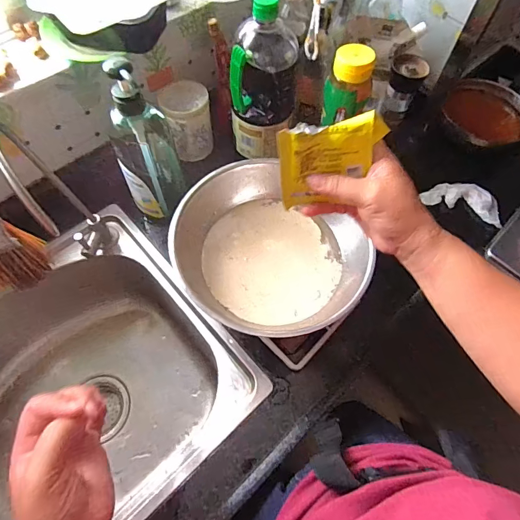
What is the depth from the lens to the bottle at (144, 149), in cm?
54.8
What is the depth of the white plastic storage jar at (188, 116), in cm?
70.5
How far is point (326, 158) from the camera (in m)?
0.340
